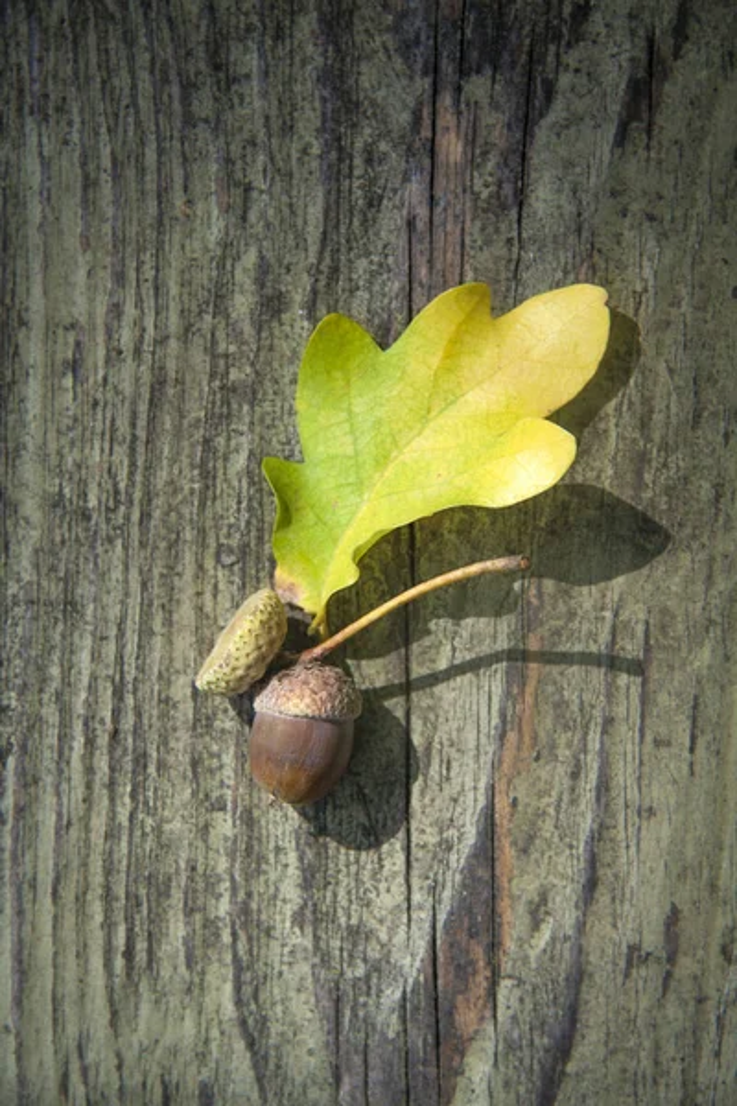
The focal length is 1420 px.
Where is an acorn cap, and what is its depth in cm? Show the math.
Pixel: (310, 694)
Opposite edges: (257, 695), (360, 695)
Size in pixels = 360 − 257 = 103 px
Actual size ≈ 1.8 cm
Depth = focal length × actual size ÷ size in pixels = 1420 × 1.8 ÷ 103 = 24.8 cm
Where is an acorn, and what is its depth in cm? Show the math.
Pixel: (303, 732)
Opposite edges: (282, 800), (323, 664)
Size in pixels = √((323 − 282)² + (800 − 664)²) = 142 px
Actual size ≈ 2.5 cm
Depth = focal length × actual size ÷ size in pixels = 1420 × 2.5 ÷ 142 = 25.0 cm
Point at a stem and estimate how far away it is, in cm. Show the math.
Pixel: (415, 596)
Opposite edges: (299, 657), (527, 557)
Size in pixels = √((527 − 299)² + (657 − 557)²) = 249 px
Actual size ≈ 4.3 cm
Depth = focal length × actual size ÷ size in pixels = 1420 × 4.3 ÷ 249 = 24.5 cm
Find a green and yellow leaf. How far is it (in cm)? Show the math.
Pixel: (426, 424)
Opposite edges: (275, 535), (603, 295)
Size in pixels = √((603 − 275)² + (535 − 295)²) = 406 px
Actual size ≈ 7.2 cm
Depth = focal length × actual size ÷ size in pixels = 1420 × 7.2 ÷ 406 = 25.2 cm
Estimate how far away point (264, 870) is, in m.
0.27
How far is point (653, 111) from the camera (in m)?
0.26
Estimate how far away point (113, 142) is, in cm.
26.5
